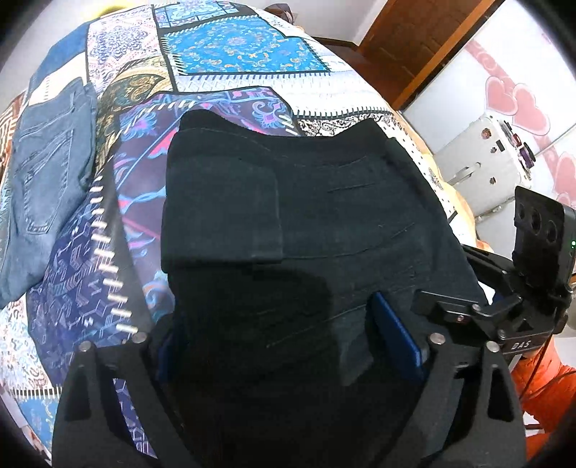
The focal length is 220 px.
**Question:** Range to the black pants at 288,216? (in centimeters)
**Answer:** About 12.1 centimeters.

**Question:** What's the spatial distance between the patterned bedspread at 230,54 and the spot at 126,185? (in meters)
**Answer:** About 0.288 meters.

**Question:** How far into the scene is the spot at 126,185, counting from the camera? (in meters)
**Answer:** About 0.122 meters.

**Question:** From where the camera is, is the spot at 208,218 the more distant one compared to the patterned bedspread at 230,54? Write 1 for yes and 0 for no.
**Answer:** 0

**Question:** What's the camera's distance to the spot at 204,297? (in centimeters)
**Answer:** About 9.4 centimeters.

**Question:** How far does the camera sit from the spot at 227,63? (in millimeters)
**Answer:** About 248 millimeters.

